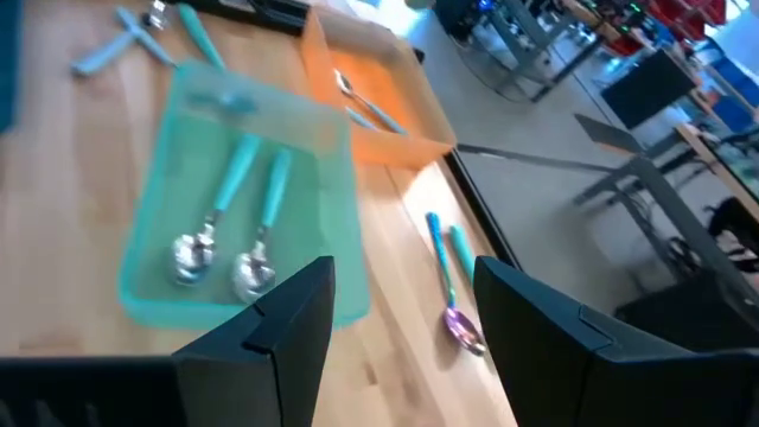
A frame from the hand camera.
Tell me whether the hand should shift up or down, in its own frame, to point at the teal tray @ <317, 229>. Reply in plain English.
In the gripper's own frame, pointing straight at the teal tray @ <317, 229> requires the gripper to move down.
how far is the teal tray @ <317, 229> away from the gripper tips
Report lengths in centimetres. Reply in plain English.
The gap is 32.7 centimetres.
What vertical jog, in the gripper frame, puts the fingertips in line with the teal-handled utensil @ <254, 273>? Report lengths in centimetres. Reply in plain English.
Go 11.7 centimetres down.
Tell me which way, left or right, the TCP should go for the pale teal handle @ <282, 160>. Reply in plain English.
Left for the pale teal handle @ <282, 160>.
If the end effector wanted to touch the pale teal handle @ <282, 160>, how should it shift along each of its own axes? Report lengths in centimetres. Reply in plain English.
It's 12.0 centimetres left, 4.4 centimetres down and 33.9 centimetres forward in the gripper's frame.
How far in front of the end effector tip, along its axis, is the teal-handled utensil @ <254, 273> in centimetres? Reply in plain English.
21.0 centimetres forward.
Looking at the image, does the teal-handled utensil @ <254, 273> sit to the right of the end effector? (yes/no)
No
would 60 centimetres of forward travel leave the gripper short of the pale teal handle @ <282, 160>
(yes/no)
No
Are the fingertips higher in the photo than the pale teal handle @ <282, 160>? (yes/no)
No.
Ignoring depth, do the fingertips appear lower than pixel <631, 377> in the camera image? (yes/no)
No.
